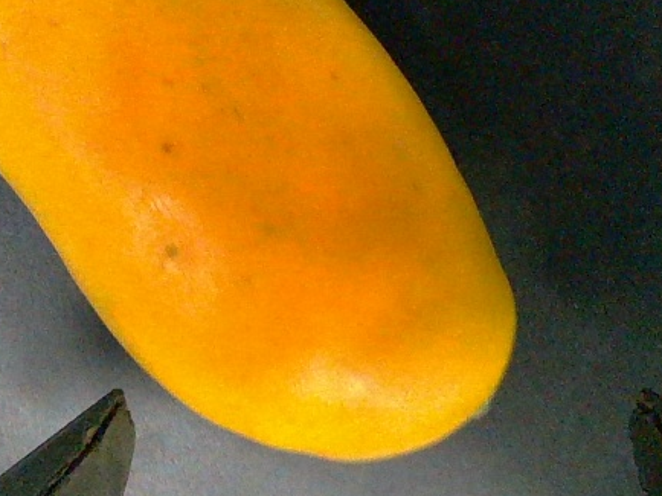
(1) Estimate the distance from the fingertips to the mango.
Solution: approximately 47 mm
